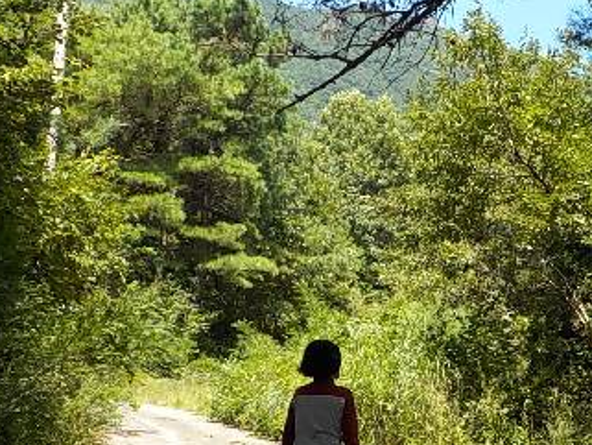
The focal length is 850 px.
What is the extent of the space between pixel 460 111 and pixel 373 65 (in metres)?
10.5

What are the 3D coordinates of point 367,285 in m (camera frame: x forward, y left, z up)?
(40.57, -3.49, -3.01)

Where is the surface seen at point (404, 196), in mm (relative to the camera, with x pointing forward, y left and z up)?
(18186, -2365, 561)

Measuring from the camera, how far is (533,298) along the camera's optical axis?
49.7 ft

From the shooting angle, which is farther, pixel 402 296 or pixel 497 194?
pixel 402 296

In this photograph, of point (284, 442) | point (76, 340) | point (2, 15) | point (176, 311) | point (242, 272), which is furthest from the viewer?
point (242, 272)

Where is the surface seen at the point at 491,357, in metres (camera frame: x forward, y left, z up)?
(14.83, -3.49, -2.41)

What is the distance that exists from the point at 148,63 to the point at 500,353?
1898 centimetres

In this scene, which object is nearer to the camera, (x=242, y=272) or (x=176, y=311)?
(x=176, y=311)

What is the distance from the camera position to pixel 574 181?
1159 centimetres

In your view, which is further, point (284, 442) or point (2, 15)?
point (2, 15)

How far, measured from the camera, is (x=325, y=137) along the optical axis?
60408 mm

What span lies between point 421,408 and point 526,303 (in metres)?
3.63

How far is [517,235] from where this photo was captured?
14245 millimetres

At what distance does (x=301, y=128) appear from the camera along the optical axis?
4024 cm

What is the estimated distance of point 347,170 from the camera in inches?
2201

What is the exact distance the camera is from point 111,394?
42.3 feet

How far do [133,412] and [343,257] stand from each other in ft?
69.7

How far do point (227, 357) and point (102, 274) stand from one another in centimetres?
1476

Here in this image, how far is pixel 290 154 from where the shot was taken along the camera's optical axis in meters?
37.7

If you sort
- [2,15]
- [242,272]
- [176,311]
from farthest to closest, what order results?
[242,272], [176,311], [2,15]

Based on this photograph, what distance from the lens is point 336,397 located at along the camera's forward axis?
204 inches

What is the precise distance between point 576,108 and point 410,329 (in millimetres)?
5391
